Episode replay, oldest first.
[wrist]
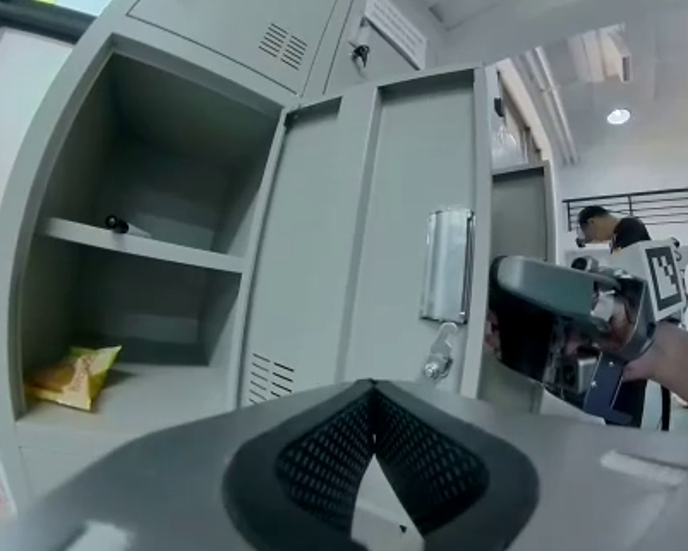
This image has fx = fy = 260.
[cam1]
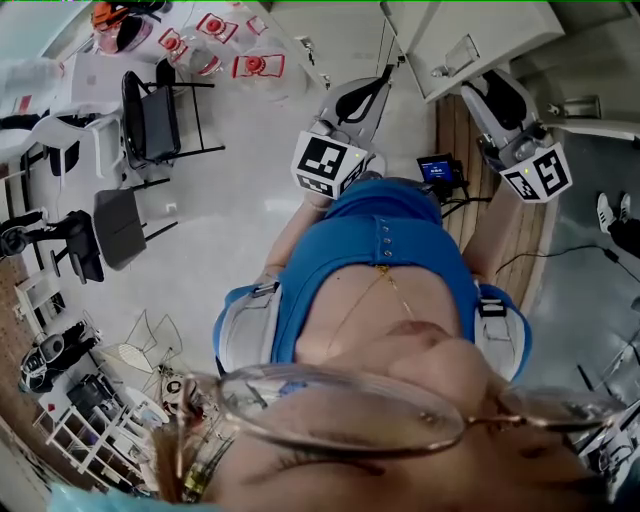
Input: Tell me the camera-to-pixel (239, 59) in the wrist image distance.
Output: About 27 centimetres.
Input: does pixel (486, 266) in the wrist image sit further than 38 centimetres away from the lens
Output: No.
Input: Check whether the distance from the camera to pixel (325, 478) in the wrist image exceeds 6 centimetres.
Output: Yes.
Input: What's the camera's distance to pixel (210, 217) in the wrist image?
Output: About 63 centimetres.
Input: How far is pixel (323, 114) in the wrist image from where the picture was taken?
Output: About 29 centimetres.
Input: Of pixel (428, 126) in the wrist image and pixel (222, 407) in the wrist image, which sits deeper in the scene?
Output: Pixel (222, 407) in the wrist image.
